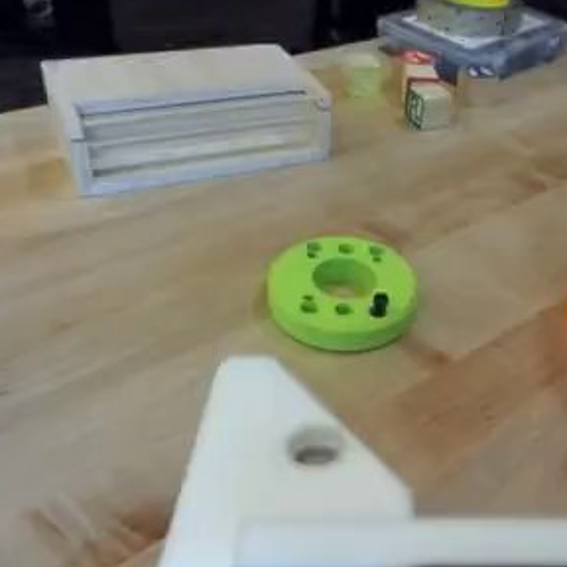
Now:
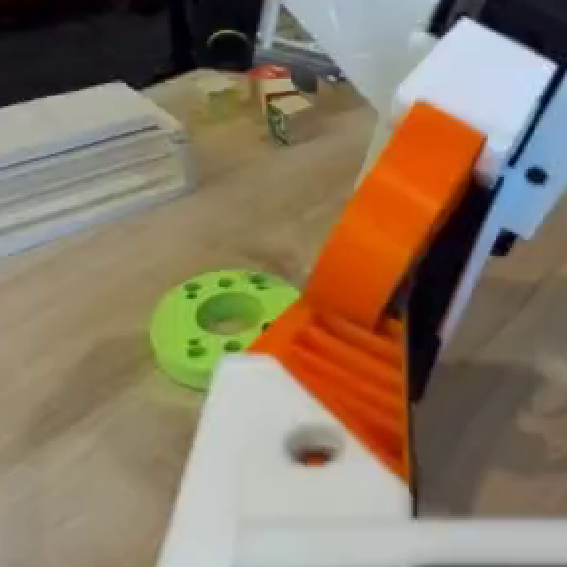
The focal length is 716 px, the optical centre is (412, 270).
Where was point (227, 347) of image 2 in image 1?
[337, 309]
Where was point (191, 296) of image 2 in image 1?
[311, 255]
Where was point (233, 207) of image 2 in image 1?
[360, 180]
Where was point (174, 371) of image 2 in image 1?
[284, 322]
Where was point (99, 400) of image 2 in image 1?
[213, 335]
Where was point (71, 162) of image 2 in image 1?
[221, 111]
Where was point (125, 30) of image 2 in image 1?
[271, 2]
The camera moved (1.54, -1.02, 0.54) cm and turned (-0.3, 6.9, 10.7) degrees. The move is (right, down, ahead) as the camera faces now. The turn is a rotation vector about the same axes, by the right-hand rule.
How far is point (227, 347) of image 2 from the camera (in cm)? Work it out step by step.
In image 1: (337, 309)
Lens distortion: small
Corrected for the turn = (337, 309) rotated by (0.3, -6.9, -10.7) degrees = (257, 328)
Shift in x = 257 − 227 = 30 px
Pixels from centre = 257 − 412 = -155 px
Depth = (focal length × move right − pixels from centre × move ahead) / shift = (716 × 1.54 − (-155) × 0.54) / 30 = (1102.64 − (-83.7)) / 30 = 1186.34 / 30 = 39.5 cm
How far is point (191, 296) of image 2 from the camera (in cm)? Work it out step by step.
In image 1: (311, 255)
Lens distortion: small
Corrected for the turn = (311, 255) rotated by (0.3, -6.9, -10.7) degrees = (220, 279)
Shift in x = 220 − 191 = 29 px
Pixels from centre = 220 − 412 = -192 px
Depth = (focal length × move right − pixels from centre × move ahead) / shift = (716 × 1.54 − (-192) × 0.54) / 29 = (1102.64 − (-103.68)) / 29 = 1206.32 / 29 = 41.6 cm
